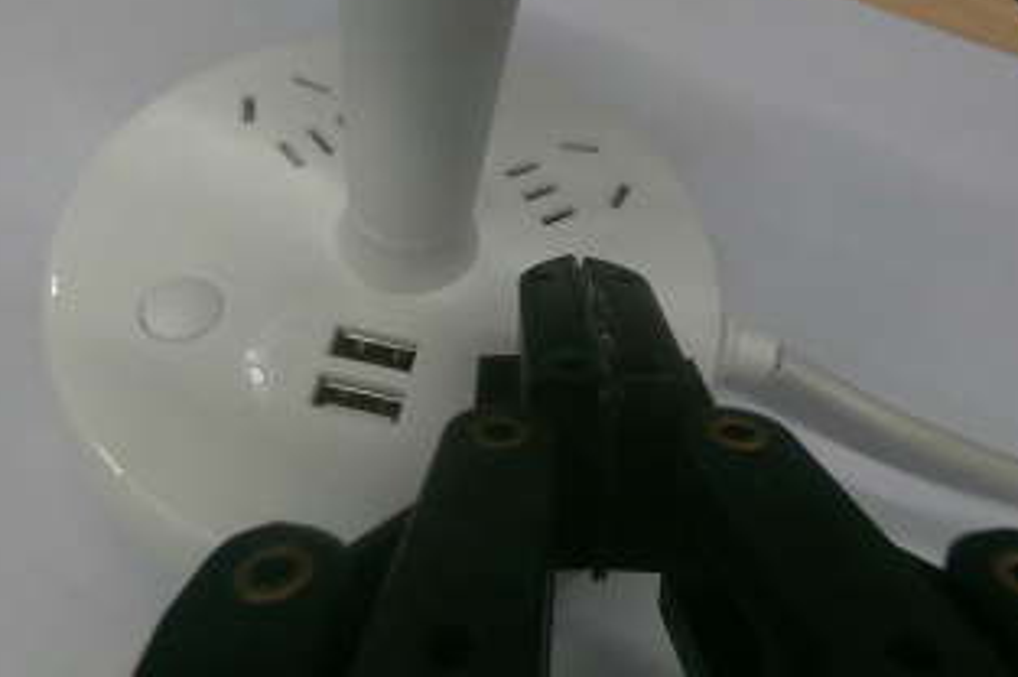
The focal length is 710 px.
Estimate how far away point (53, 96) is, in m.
0.170
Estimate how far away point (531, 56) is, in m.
0.210
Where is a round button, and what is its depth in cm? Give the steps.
Pixel: (183, 307)
Edge pixels: (141, 309), (222, 309)
Size in pixels = 222 - 141 = 81 px
Physical size ≈ 1.2 cm
Distance = focal length * physical size / size in pixels = 710 * 1.2 / 81 = 10.5 cm
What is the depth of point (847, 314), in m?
0.173
